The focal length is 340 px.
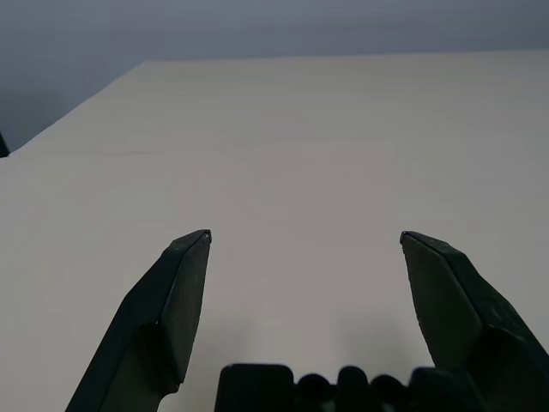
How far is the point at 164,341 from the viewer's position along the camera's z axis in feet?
0.243

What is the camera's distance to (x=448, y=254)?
0.315 ft

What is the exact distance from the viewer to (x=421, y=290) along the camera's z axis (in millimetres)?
104

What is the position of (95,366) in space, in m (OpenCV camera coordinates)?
(-0.033, 0.029, 0.063)

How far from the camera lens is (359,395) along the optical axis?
0.195ft

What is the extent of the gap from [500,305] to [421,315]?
0.027 m

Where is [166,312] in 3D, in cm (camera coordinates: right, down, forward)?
(-2.4, 2.3, 7.6)

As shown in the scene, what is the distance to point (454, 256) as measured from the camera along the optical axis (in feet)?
0.312

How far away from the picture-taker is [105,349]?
0.216ft

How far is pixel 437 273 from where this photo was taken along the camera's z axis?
95mm

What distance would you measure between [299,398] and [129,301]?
0.143 feet

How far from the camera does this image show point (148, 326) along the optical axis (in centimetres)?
7.1

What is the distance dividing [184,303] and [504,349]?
0.247 feet

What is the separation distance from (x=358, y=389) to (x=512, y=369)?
36mm

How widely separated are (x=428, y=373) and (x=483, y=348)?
2.2 centimetres

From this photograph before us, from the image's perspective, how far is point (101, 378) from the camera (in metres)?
0.061

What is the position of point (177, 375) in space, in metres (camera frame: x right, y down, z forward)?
(-0.023, 0.039, 0.080)
